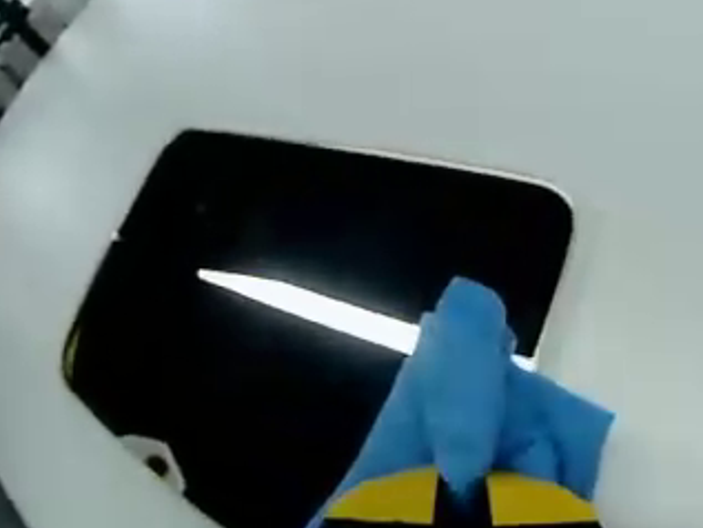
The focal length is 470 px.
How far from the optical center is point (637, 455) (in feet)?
0.366

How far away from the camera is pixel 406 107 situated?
203mm

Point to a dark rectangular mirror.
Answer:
(302, 318)

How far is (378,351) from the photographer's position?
0.155 metres

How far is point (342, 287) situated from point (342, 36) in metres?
0.158

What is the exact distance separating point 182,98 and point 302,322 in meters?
0.203

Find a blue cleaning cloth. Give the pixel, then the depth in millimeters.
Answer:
[469,396], 108 millimeters

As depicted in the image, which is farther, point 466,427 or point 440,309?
point 440,309

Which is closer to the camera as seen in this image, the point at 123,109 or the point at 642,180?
the point at 642,180

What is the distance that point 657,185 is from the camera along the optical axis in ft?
0.464

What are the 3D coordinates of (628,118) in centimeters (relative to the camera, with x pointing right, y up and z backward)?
(10.8, 5.9, -15.6)

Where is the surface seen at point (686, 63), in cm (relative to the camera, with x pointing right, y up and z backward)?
(14.4, 9.1, -15.5)

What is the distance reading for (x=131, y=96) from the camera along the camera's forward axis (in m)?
0.331

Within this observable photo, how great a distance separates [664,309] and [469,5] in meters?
0.186

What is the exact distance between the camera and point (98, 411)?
0.202 metres

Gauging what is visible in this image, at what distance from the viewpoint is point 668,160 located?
0.468 ft

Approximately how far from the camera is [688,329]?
0.389ft

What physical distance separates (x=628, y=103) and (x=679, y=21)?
0.230 ft

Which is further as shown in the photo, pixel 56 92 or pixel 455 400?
pixel 56 92
